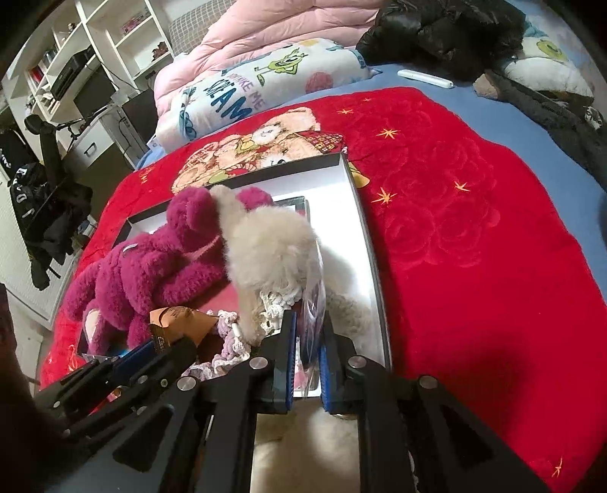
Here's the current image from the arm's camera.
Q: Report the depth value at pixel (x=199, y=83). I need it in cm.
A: 58.4 centimetres from the camera.
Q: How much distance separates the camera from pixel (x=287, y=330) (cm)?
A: About 9.6 centimetres.
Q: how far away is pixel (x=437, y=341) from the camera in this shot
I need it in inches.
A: It's 4.9 inches away.
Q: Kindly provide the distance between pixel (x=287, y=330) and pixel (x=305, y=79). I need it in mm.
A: About 587 millimetres, straight-line.
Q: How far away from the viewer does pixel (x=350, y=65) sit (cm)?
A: Pixel (x=350, y=65) sits about 43.5 centimetres away.
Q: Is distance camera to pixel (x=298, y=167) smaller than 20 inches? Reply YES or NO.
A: YES
